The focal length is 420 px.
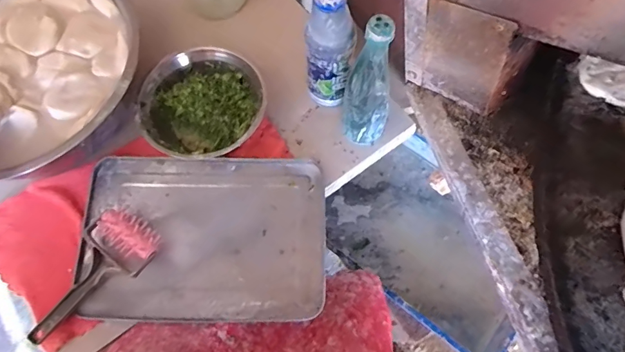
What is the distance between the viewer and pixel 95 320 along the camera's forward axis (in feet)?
1.881

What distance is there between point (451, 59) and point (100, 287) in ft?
1.802

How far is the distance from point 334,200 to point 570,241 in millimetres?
531

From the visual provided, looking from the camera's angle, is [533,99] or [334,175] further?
[334,175]

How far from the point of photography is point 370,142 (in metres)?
0.654

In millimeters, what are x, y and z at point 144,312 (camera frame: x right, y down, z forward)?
(-224, 182, 563)

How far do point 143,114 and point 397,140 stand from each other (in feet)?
1.301

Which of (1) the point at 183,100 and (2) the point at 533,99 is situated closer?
(2) the point at 533,99

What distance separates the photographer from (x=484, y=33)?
16.86 inches

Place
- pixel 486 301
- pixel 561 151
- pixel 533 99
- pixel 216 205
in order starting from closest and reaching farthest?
pixel 561 151 → pixel 533 99 → pixel 216 205 → pixel 486 301

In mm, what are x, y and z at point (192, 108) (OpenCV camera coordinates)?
(-182, -103, 643)

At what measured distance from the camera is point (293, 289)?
0.561 meters

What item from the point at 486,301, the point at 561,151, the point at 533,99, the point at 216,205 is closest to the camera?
the point at 561,151

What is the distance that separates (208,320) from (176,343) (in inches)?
1.88

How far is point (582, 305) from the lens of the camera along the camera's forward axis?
1.334 ft

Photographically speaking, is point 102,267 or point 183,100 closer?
point 102,267

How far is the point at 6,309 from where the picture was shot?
1.347 metres

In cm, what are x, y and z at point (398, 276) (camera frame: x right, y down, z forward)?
(17.5, 20.4, 85.7)

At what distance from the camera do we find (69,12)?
2.142ft

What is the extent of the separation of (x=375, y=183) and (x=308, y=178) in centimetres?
32.8

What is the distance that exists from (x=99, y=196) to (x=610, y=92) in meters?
0.681

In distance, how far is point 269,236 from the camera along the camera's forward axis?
0.598 m

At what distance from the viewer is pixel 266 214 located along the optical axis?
613 mm
